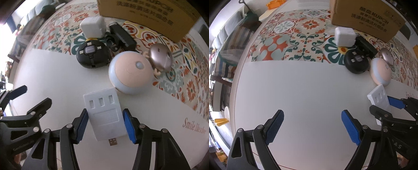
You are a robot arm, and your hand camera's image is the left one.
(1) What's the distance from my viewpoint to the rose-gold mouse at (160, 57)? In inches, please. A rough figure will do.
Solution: I'd say 4 inches.
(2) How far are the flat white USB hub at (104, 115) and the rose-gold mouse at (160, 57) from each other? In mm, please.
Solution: roughly 130 millimetres
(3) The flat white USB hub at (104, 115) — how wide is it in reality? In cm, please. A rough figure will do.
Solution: Best guess: 5 centimetres.
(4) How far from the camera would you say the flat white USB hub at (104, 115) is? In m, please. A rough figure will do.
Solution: About 0.11 metres from the camera.
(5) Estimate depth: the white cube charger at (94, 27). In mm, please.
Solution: Roughly 113 millimetres from the viewpoint.
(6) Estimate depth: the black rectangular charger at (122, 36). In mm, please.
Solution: Maybe 115 millimetres.
